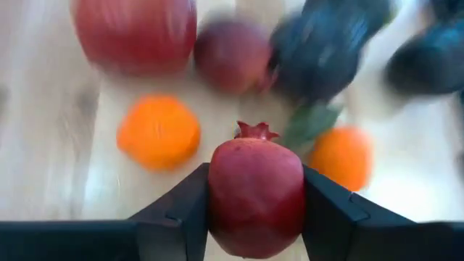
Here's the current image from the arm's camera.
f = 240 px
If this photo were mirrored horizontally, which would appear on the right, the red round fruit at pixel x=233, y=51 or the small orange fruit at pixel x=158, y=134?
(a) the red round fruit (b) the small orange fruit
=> (b)
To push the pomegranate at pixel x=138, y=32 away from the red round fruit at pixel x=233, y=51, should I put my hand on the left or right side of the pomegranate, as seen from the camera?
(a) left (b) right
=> (b)
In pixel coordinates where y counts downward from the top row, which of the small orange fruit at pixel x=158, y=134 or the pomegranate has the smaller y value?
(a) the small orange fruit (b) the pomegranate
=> (b)
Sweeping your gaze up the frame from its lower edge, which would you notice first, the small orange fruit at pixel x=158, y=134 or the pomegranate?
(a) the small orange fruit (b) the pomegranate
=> (a)
